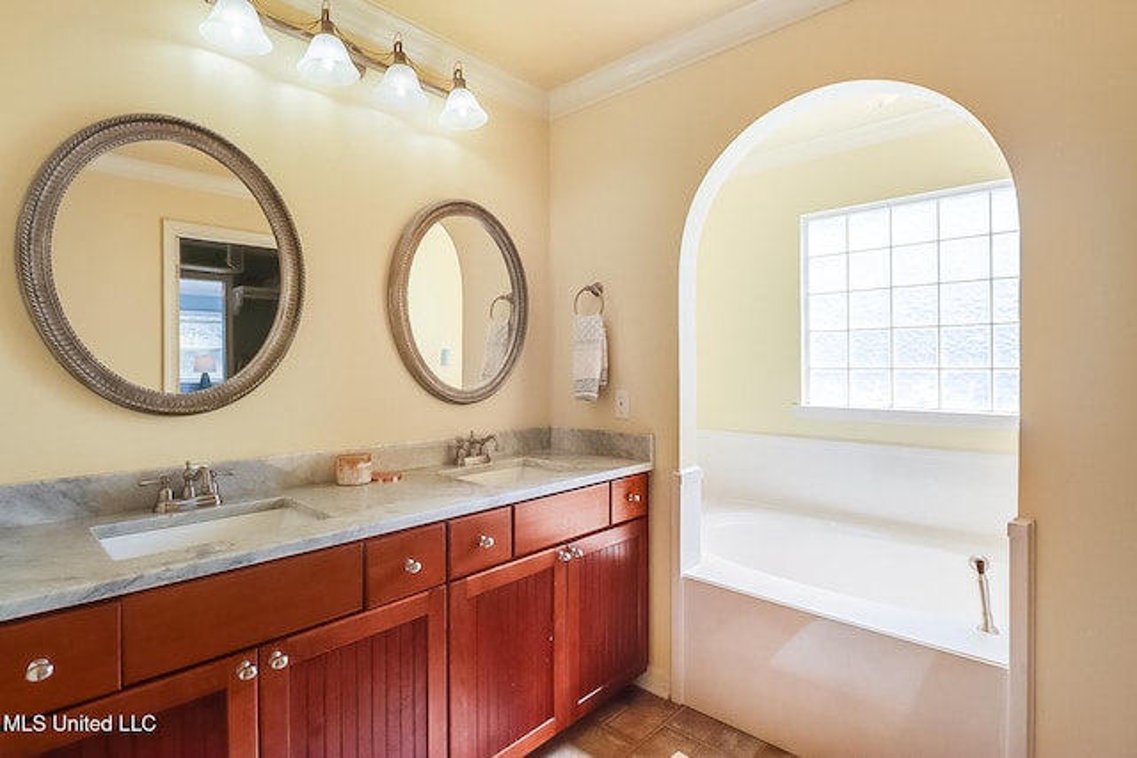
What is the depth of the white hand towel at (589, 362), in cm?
230.3
